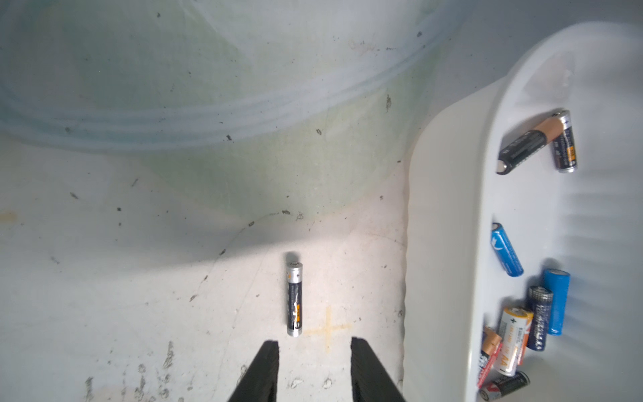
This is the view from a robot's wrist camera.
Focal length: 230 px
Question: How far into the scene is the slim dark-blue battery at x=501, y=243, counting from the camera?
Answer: 16.1 cm.

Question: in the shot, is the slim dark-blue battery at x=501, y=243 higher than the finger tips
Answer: Yes.

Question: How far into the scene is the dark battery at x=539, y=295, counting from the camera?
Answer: 17.4 cm.

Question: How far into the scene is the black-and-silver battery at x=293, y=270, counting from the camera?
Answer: 13.2 cm.

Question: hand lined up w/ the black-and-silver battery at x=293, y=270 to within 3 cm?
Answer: Yes.

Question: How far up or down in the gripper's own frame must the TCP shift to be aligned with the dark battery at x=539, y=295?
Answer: 4.4 cm down.

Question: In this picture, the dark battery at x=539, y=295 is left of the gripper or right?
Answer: Right.

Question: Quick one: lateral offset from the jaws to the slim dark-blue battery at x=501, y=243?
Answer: 13.3 cm to the right.

